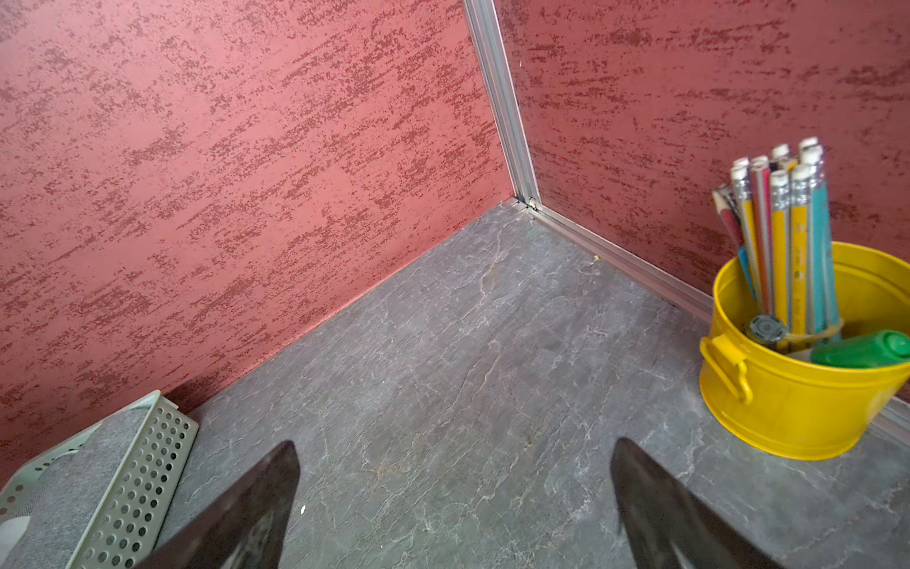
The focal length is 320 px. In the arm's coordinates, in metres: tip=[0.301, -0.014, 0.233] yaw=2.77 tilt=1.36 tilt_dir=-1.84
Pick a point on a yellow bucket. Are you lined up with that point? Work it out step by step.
Yellow bucket: at (787, 394)
Spot straight below the gripper: below the image
Offset right in the image ≈ 0.152 m
Offset up in the image ≈ 0.066 m
Image right, in the arm's axes = (cos(yaw), sin(yaw)) = (cos(2.77), sin(2.77)) = (-0.932, 0.363)
Image up, in the arm's axes = (-sin(yaw), cos(yaw)) = (-0.363, -0.932)
Move = offset right × image right + offset up × image up = 0.152 × (-0.932, 0.363) + 0.066 × (-0.363, -0.932) = (-0.166, -0.006) m
New position = tip + move = (0.301, -0.014) + (-0.166, -0.006) = (0.135, -0.020) m
Distance to move = √((-0.166)² + (-0.006)²) = 0.166 m
Lined up (within 0.02 m)? 0.166 ≥ 0.02, so no
